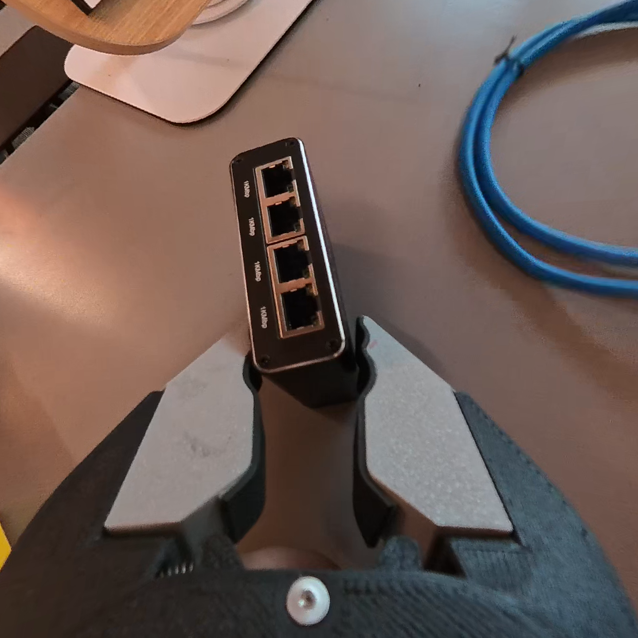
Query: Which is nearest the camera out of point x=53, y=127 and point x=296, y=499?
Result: Point x=296, y=499
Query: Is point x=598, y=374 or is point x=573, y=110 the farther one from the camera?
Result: Point x=573, y=110
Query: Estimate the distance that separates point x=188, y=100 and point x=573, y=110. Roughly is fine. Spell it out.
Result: Twenty-two centimetres
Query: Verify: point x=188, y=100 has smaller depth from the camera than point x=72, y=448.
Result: No
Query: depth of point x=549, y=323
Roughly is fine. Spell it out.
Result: Fifteen centimetres
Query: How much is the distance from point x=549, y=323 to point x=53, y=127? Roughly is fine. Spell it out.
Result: Thirty-five centimetres
